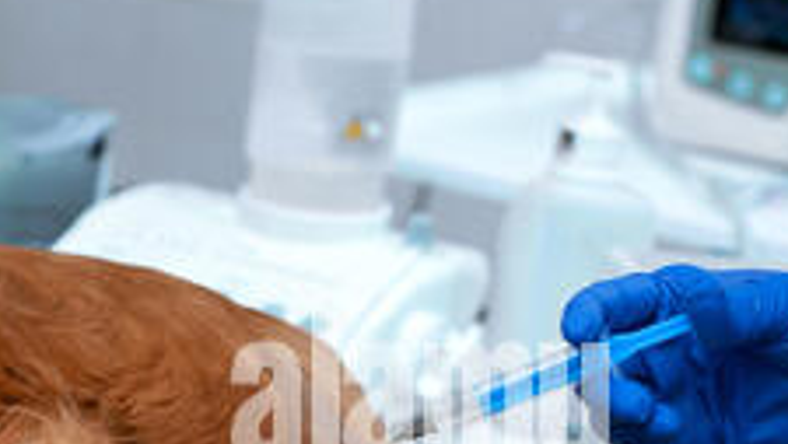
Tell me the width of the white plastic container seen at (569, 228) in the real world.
0.070 m.
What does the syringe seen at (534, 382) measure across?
0.012 m.
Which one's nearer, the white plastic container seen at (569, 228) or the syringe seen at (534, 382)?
The syringe.
